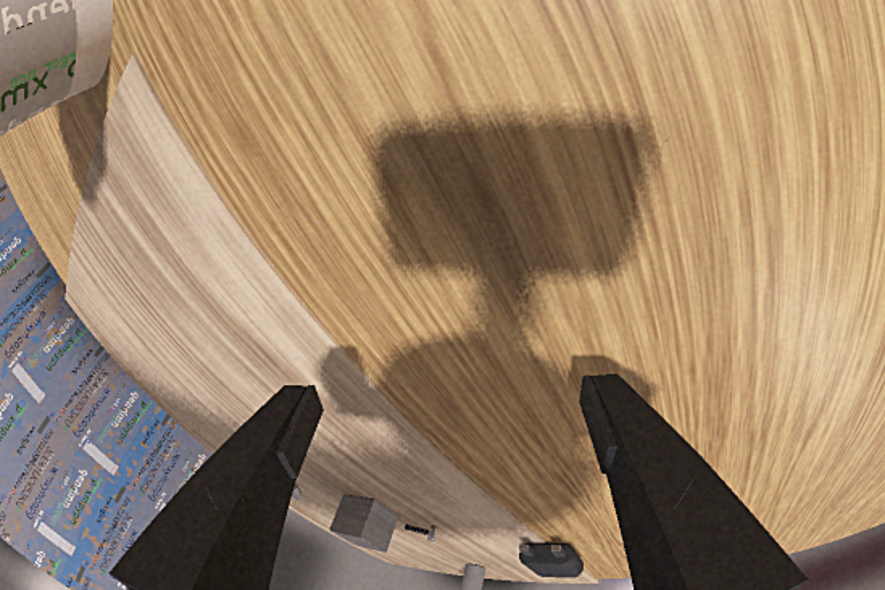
Input: Does the block at pixel <365, 523> lie left or right of the jaws? Format: JSON
Output: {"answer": "left"}
Input: Distance from the end of the fingers to the plug at pixel <552, 561>, please. (Unit: inches) Round it. Format: JSON
Output: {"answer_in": 8}
Input: Needed: the hand-frame displacement taking the fingertips to the spot at <548, 513>. (Unit: inches) Round it. Format: JSON Positive means right and up and forward.
Output: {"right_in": 2, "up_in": -5, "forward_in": 2}
Input: Which one's closer to the fingers, the spot at <448, 271> or the spot at <374, 518>? Format: JSON
Output: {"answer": "spot at <448, 271>"}
